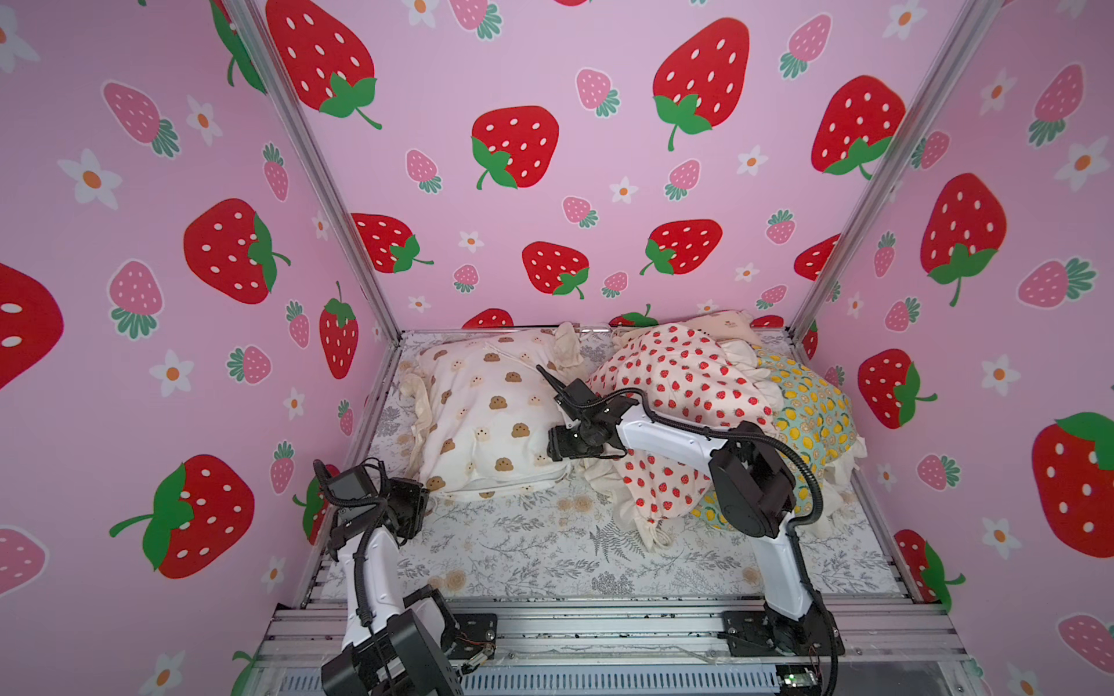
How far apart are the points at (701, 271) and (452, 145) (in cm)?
67.4
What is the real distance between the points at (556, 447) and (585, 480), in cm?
13.6
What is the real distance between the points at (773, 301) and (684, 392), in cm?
56.6
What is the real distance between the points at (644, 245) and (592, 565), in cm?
75.8
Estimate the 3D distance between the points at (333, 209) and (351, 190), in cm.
5.8
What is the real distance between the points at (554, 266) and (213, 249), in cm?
70.3
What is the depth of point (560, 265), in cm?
113.0
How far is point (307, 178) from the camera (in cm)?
88.1
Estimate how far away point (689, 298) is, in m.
1.201
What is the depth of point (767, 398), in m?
0.791
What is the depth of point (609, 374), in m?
0.993
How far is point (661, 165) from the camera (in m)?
0.918
